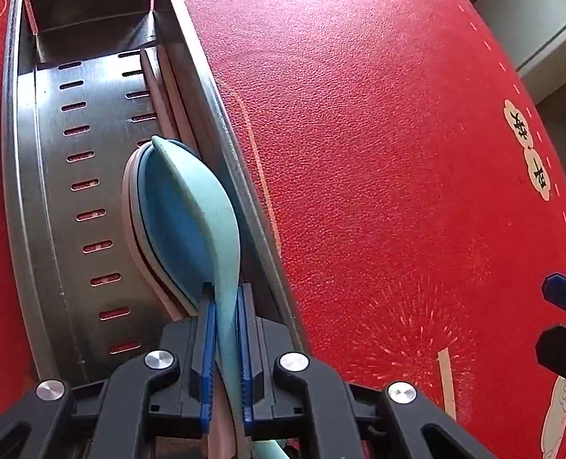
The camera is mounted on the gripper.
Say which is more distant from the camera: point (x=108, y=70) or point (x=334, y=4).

point (x=334, y=4)

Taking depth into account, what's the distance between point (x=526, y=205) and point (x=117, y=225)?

13.0 inches

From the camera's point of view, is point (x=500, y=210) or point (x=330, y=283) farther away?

point (x=500, y=210)

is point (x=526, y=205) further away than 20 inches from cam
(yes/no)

no

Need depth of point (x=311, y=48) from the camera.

8.9 inches

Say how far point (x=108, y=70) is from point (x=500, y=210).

12.0 inches

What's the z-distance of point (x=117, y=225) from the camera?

5.9 inches

